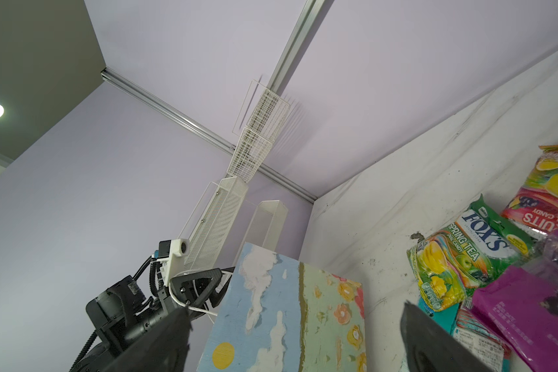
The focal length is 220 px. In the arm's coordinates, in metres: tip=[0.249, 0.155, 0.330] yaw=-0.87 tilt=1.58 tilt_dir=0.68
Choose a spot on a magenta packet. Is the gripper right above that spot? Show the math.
Magenta packet: at (542, 323)
Spot straight below the gripper: below the picture
Error right in the picture ~ 0.038 m
Error up in the picture ~ 0.061 m
Picture right, in the arm's axes = (cos(yaw), sin(yaw)) = (cos(-0.87), sin(-0.87)) = (0.645, -0.764)
Picture up, in the arm's axes = (-sin(yaw), cos(yaw)) = (0.764, 0.645)
Move = error right * picture right + error up * picture up = 0.038 * (0.645, -0.764) + 0.061 * (0.764, 0.645) = (0.071, 0.010) m
Goal = tip + move = (0.249, 0.155) + (0.071, 0.010) = (0.320, 0.165) m
Length of the move = sqrt(0.071**2 + 0.010**2) = 0.072 m
Lined up (within 0.02 m)? 0.072 >= 0.02, so no
